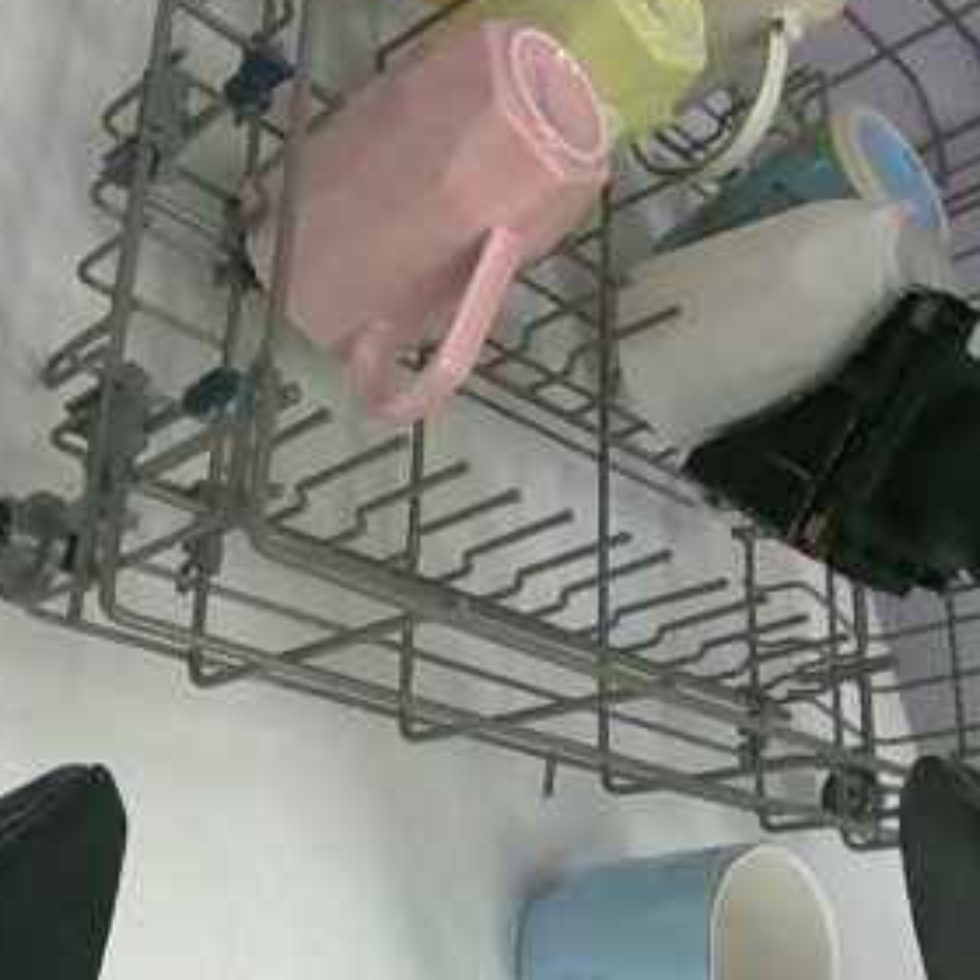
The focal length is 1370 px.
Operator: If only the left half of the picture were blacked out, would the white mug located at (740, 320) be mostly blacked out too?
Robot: no
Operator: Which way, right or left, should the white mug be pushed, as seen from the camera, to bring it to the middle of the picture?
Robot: left
